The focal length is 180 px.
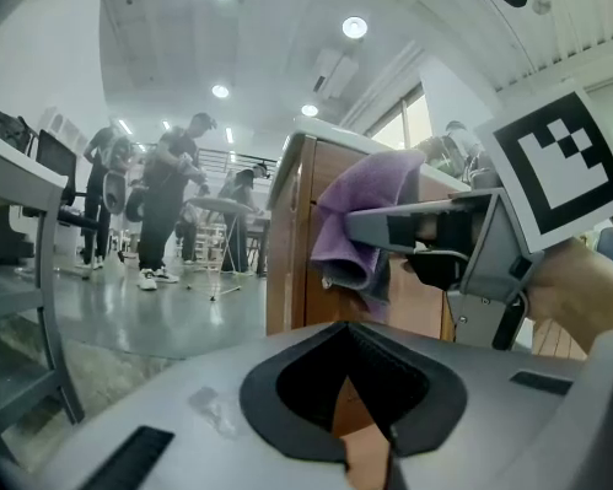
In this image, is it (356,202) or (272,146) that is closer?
(356,202)

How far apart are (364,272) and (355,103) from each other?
18.438 feet

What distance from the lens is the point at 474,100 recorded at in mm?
1558

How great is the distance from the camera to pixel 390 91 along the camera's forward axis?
3.418 metres

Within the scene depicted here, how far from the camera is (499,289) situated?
0.198 ft

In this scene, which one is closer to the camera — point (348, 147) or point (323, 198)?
point (323, 198)

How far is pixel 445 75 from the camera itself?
1942mm

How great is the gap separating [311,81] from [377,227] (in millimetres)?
5546

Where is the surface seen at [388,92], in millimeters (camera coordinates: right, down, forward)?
(1898, -3820, 3465)

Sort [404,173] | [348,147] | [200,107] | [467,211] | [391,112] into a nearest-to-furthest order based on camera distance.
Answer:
[467,211], [404,173], [348,147], [391,112], [200,107]

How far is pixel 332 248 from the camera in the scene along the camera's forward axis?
0.521 feet

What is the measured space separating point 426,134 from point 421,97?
3.508 feet

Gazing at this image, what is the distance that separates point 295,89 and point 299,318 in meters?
5.768

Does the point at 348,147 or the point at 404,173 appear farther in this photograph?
the point at 348,147

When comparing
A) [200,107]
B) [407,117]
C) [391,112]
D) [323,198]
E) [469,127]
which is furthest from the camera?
[200,107]

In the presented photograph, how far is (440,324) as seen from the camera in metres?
0.234

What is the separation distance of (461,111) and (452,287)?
11.503 ft

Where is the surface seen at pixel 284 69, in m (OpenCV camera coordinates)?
(-0.748, -4.285, 3.546)

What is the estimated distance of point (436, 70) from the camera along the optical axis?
2.083m

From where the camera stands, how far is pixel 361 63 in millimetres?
3104

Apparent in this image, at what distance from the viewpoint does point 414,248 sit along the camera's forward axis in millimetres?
106

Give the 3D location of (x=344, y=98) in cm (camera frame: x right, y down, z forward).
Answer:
(90.7, -407.0, 422.4)

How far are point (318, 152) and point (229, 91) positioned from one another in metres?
6.282
